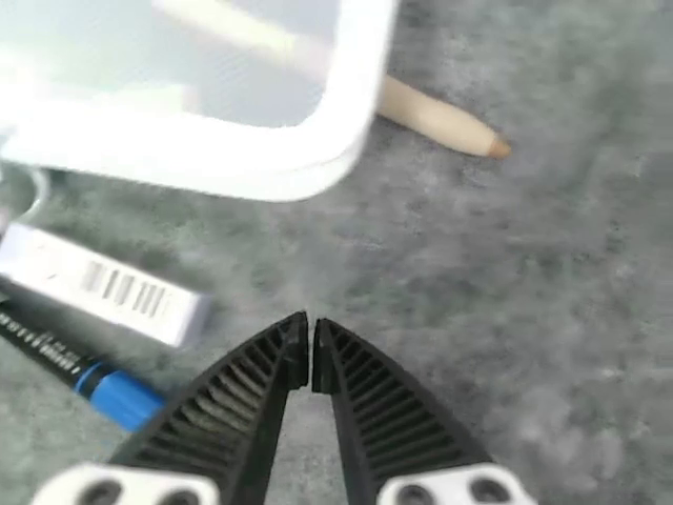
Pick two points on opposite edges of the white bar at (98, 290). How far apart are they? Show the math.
Physical size: about 1.7 cm
Opposite edges: (90, 313), (112, 259)
Size in the image = sqrt((112 - 90)^2 + (313 - 259)^2) = 58 px
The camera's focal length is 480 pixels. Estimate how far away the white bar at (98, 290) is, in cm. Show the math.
Distance = focal length * physical size / size in the image = 480 * 1.7 / 58 = 14.1 cm
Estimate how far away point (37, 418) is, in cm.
14.9
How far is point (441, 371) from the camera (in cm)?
13.3
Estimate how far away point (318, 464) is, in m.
0.14
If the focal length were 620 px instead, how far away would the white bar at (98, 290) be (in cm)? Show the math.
Distance = focal length * physical size / size in the image = 620 * 1.7 / 58 = 18.2 cm
